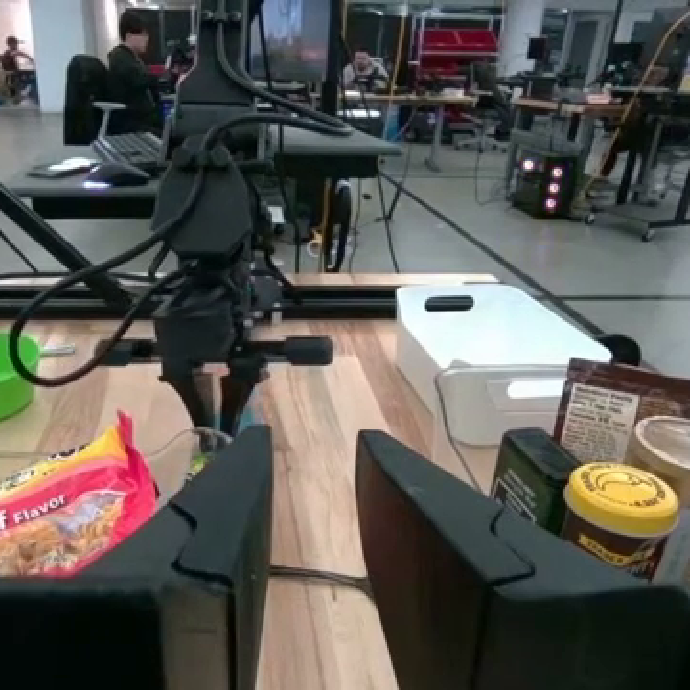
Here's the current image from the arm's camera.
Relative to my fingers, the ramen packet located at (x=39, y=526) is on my left.
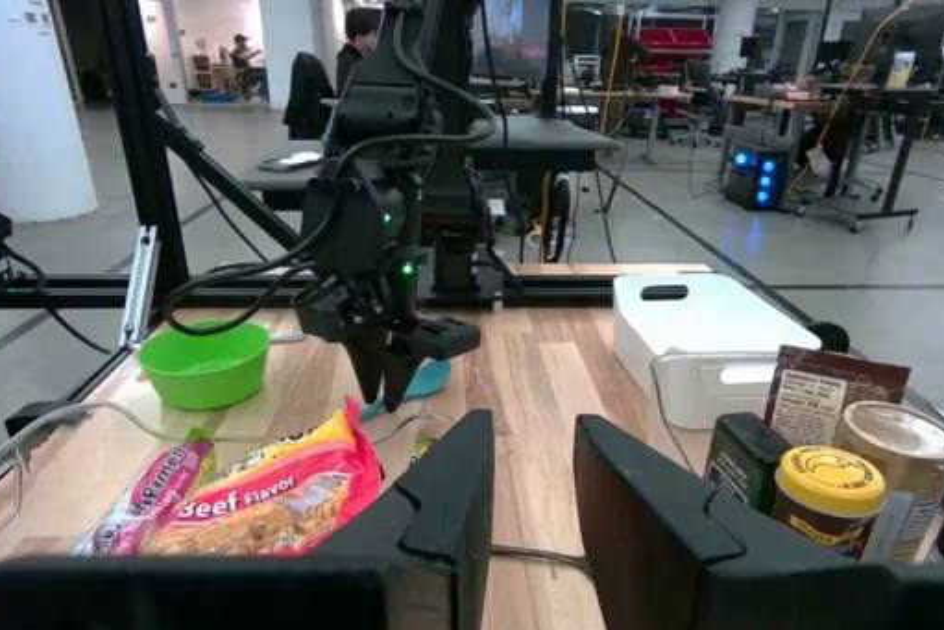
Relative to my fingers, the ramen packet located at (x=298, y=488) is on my left.
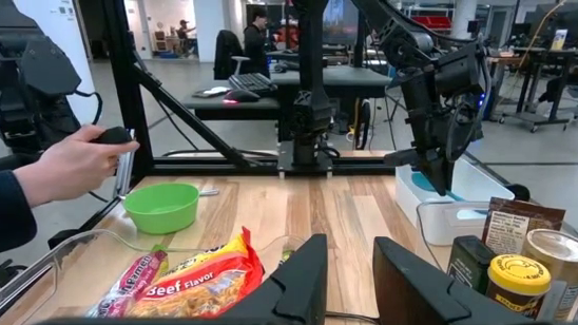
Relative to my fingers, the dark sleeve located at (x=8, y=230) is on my left.
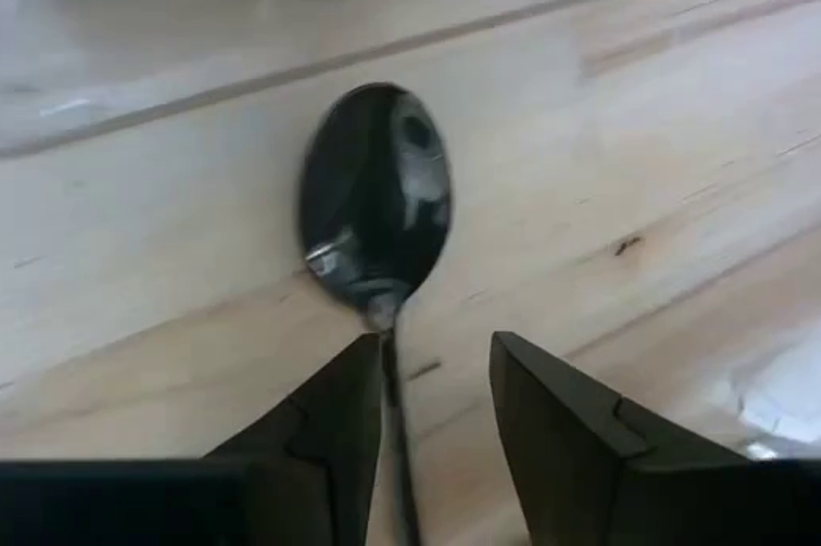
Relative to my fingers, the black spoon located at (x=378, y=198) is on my left.
